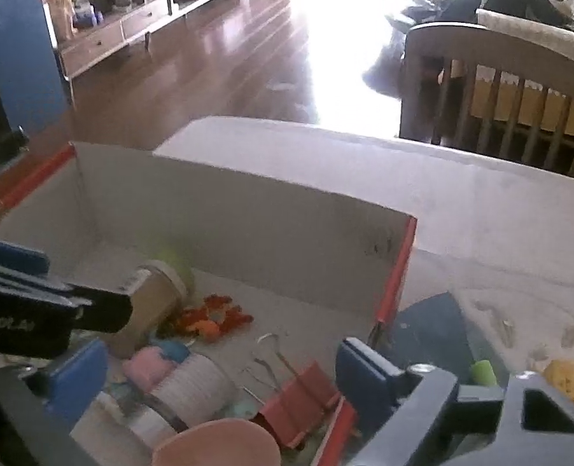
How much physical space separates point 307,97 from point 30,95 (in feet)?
4.537

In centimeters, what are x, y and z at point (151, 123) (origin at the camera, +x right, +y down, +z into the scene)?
(-64.4, -53.2, 217.4)

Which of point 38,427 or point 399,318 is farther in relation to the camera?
point 399,318

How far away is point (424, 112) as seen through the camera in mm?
2164

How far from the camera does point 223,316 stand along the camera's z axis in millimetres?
339

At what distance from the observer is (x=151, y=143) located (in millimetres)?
2042

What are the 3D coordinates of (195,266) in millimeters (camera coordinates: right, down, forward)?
(-77, 28, 390)

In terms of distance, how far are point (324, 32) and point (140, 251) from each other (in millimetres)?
3073

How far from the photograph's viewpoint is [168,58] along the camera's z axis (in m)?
2.831

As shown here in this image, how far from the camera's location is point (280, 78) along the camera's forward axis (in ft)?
8.290

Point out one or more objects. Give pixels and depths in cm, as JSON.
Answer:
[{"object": "red binder clip", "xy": [298, 412], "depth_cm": 26.1}]

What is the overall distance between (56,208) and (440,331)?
0.320m

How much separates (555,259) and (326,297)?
9.14 inches

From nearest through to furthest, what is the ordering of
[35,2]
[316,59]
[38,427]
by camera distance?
[38,427] → [35,2] → [316,59]

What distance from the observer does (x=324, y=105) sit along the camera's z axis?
228.0 centimetres

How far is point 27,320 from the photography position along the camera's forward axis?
0.122 metres

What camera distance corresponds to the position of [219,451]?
23.4 cm

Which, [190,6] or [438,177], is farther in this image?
[190,6]
